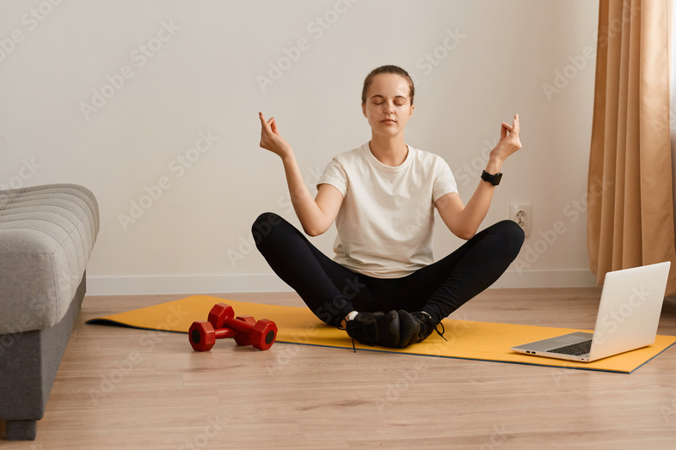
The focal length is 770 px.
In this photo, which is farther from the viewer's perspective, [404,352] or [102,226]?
[102,226]

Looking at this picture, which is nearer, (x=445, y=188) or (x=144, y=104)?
(x=445, y=188)

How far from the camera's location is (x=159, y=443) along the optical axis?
1.44 metres

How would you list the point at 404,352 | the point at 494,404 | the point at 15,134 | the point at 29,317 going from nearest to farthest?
the point at 29,317 < the point at 494,404 < the point at 404,352 < the point at 15,134

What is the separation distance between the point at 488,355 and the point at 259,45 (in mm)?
1590

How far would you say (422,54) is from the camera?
313cm

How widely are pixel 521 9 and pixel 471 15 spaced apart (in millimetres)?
213

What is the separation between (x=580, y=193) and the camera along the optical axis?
328cm

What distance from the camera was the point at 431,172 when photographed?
7.81 feet

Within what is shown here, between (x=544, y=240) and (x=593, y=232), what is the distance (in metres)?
0.25

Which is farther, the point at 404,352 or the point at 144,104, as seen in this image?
the point at 144,104

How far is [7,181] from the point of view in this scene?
2.91 meters

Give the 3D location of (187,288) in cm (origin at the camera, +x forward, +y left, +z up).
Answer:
(305, 59, -25)

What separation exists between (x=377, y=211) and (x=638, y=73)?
1.14 m

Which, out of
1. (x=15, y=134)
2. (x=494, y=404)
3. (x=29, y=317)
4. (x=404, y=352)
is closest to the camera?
(x=29, y=317)

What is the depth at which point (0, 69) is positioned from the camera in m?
2.88

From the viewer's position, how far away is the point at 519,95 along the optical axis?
3.19 metres

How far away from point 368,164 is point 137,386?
0.97 metres

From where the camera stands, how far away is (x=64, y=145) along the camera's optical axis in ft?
9.65

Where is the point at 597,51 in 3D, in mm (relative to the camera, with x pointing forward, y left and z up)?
(3053, -1037, 693)

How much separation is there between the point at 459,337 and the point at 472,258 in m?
0.24

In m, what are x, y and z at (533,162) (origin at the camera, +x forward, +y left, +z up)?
(3.23, -0.83, 0.26)

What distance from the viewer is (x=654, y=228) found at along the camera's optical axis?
8.69 feet
